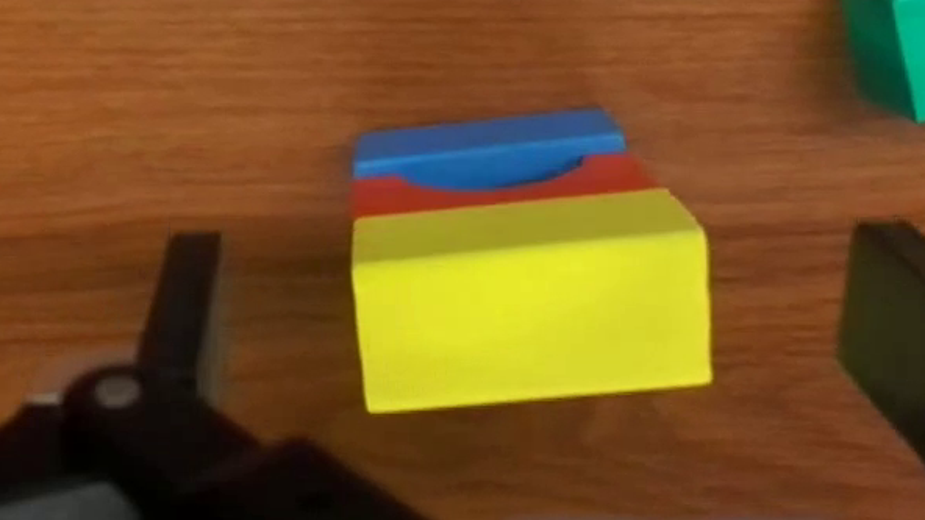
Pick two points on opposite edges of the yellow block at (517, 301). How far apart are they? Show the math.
True size ≈ 5.8 cm
Opposite edges: (356, 316), (706, 284)
Size in the image = sqrt((706 - 356)^2 + (316 - 284)^2) = 351 px
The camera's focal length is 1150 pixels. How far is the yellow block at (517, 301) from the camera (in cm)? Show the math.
Depth = focal length * true size / size in the image = 1150 * 5.8 / 351 = 19.0 cm
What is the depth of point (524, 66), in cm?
27.5
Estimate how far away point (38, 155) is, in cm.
28.8
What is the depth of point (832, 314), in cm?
28.6
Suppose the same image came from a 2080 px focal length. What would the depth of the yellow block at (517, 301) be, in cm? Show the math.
Depth = focal length * true size / size in the image = 2080 * 5.8 / 351 = 34.4 cm
